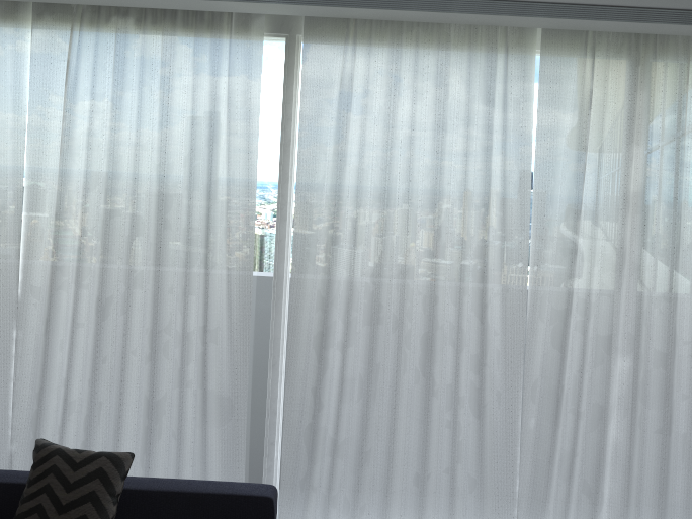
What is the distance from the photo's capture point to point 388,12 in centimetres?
392

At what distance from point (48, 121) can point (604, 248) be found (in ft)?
8.88

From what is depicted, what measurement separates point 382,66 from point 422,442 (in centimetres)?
177

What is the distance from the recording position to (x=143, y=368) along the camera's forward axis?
430cm

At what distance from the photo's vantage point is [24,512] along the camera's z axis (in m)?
3.46

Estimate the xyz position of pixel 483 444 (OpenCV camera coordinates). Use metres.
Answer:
(0.64, 0.86, 4.22)

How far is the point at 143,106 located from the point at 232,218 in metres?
0.68

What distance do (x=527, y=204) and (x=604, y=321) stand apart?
0.66 meters

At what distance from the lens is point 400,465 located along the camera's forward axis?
4.28 metres

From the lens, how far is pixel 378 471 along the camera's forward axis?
4.27 metres

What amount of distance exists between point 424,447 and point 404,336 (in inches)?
20.6

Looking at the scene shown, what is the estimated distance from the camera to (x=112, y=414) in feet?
14.1

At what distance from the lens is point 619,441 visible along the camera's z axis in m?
4.28

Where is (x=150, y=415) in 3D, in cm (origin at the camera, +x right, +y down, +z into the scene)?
(-92, 73, 424)

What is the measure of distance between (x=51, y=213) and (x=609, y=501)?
9.79 feet

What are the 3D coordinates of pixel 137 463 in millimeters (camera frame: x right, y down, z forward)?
(-999, 974, 4319)

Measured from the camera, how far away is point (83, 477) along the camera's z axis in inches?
139

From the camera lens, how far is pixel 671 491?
14.1 feet
